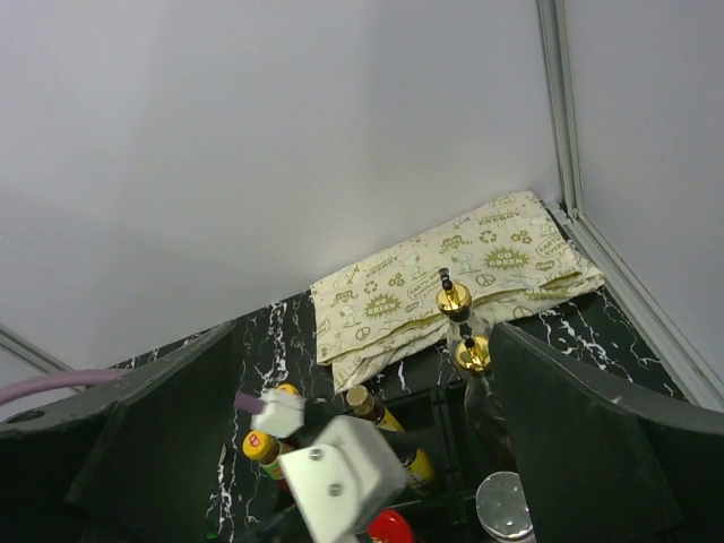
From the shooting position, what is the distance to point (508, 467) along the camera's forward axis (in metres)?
0.512

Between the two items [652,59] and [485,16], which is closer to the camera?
[652,59]

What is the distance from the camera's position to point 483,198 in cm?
85.5

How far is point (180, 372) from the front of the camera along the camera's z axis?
0.104 meters

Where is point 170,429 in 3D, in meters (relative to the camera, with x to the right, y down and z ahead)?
(-0.044, 0.034, 0.099)

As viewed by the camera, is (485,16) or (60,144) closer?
(485,16)

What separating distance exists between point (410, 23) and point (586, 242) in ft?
1.574

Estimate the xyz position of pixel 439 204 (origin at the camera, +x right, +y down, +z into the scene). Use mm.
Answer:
(140, -139, 852)

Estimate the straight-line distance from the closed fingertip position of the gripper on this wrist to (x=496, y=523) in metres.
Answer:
0.335

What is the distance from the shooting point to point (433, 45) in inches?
25.95

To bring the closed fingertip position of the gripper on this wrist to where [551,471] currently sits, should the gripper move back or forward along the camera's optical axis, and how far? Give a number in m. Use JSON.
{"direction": "back", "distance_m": 0.051}

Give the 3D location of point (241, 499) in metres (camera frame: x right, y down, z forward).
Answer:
(-0.196, 0.349, 0.688)

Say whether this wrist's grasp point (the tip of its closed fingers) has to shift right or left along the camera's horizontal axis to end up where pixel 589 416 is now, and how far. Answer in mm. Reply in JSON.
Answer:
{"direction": "right", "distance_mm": 42}

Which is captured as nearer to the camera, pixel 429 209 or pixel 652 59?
pixel 652 59

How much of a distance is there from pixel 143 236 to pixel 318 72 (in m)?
0.450

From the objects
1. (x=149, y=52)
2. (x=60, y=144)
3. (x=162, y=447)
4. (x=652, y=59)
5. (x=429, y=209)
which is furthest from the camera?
(x=429, y=209)

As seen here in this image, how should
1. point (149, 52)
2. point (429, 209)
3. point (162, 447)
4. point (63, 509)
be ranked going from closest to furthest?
point (63, 509)
point (162, 447)
point (149, 52)
point (429, 209)

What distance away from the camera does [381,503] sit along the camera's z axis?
202 mm

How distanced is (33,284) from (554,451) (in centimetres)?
105.0

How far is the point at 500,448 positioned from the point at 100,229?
76.4 centimetres

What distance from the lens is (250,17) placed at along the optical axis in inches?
24.00

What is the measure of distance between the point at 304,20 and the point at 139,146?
13.06 inches

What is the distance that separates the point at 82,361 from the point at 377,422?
2.766ft

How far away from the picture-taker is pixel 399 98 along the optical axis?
707 millimetres

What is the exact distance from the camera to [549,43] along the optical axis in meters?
0.660

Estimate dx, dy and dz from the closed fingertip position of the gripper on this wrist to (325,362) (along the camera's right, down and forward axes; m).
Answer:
(-0.072, 0.134, 0.639)

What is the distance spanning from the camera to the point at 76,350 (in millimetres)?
1018
